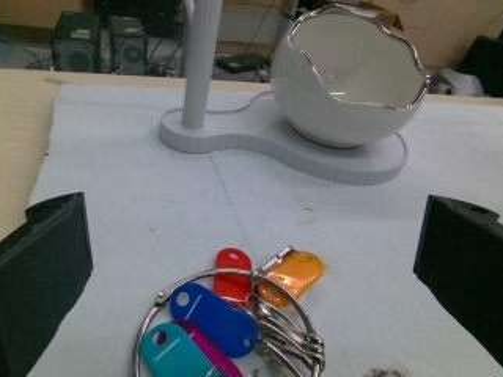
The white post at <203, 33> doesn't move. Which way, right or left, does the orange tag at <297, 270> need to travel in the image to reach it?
left

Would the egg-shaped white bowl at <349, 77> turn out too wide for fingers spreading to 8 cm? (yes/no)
Yes

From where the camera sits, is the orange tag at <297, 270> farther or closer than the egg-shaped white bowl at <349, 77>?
closer

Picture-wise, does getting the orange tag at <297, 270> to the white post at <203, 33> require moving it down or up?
up

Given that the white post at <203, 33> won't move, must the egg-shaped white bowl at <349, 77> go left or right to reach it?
left

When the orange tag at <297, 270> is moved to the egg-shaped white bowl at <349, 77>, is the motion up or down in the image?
up

